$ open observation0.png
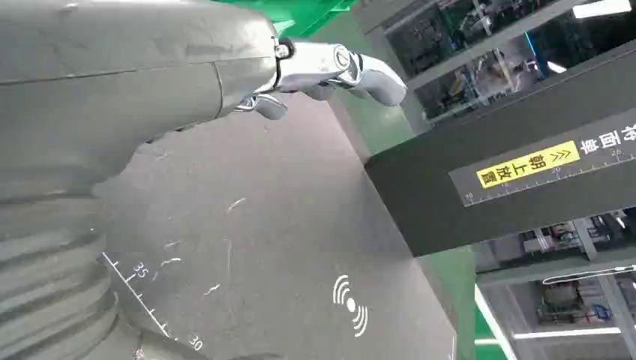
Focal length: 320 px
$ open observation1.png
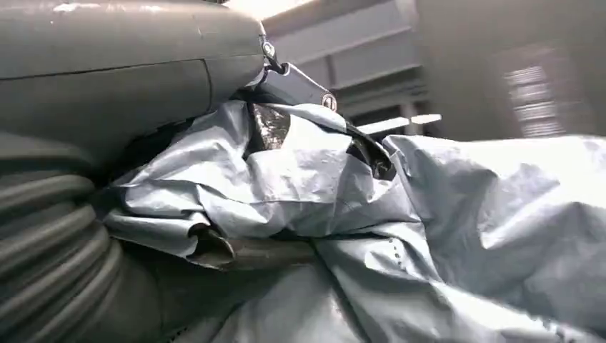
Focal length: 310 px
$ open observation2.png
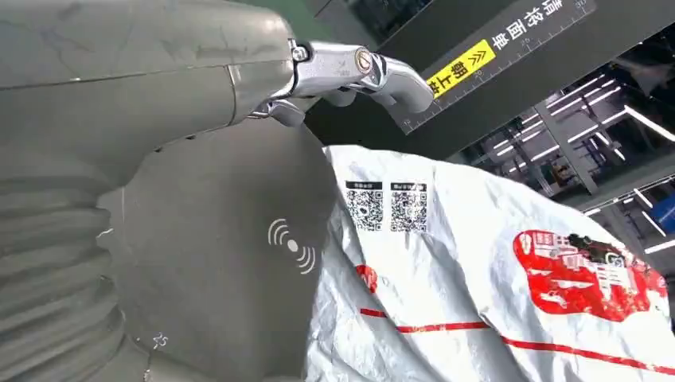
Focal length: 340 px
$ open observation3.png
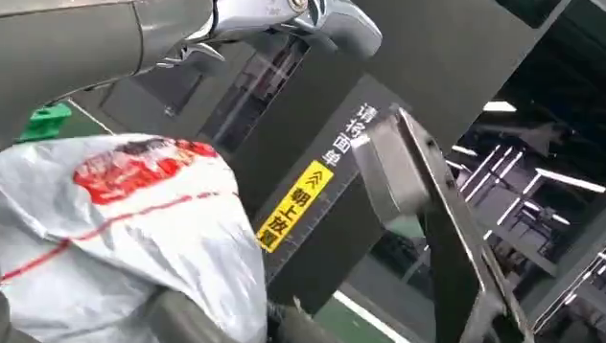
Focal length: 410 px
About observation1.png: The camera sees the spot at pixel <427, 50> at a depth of 27.0 centimetres.
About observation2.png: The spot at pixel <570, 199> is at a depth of 202.8 centimetres.
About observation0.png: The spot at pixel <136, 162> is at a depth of 17.0 centimetres.
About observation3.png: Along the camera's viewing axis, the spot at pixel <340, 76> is 33.5 centimetres out.
